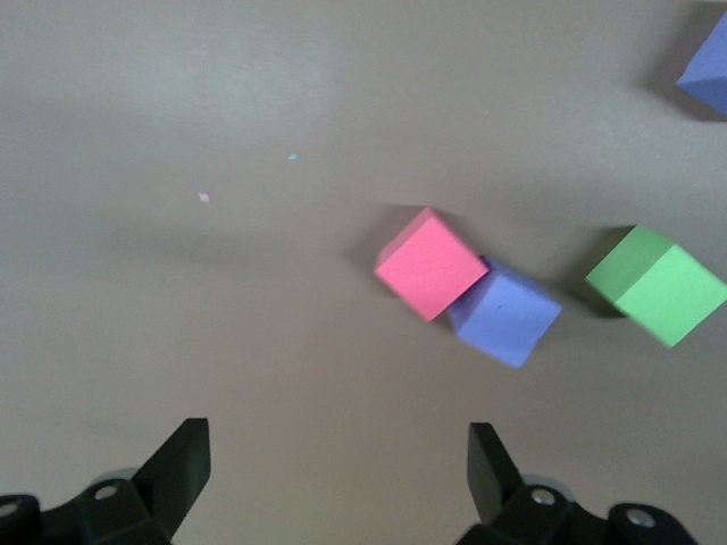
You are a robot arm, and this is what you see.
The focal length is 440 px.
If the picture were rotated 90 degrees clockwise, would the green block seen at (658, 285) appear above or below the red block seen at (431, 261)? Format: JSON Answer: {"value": "below"}
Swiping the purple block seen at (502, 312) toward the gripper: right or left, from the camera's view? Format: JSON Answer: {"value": "left"}
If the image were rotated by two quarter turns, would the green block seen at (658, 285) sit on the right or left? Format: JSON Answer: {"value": "left"}
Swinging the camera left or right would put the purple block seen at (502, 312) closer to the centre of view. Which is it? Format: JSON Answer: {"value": "right"}
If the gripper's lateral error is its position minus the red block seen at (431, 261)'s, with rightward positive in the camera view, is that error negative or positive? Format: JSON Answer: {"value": "negative"}
